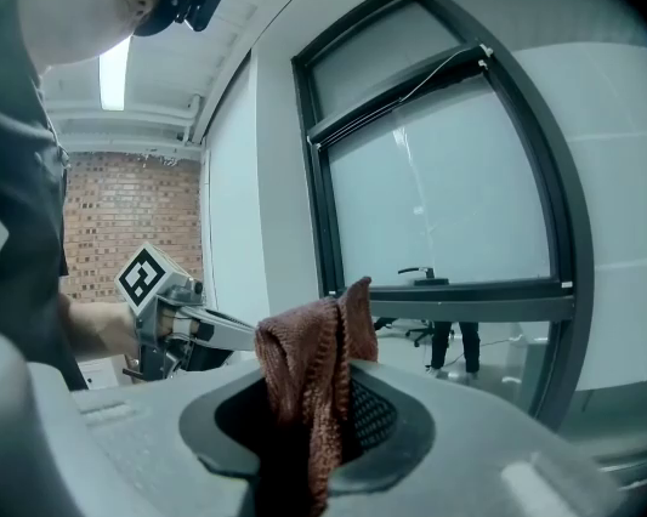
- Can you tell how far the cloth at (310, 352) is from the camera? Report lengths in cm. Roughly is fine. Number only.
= 8
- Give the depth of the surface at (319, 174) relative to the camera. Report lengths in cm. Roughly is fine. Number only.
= 85
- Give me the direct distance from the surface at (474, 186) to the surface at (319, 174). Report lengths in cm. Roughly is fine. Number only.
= 65
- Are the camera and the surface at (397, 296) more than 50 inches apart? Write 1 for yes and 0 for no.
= 0
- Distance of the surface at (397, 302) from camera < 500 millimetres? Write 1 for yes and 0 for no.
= 0
